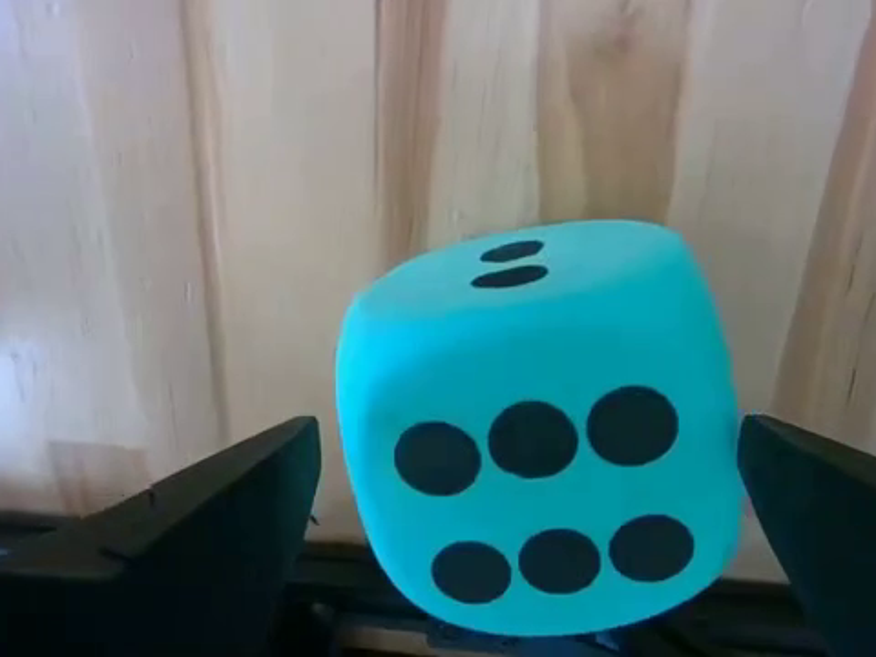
<question>My fingers vs the teal die at <541, 438>: how far apart, left to right?</question>
<answer>right 0.1 centimeters</answer>
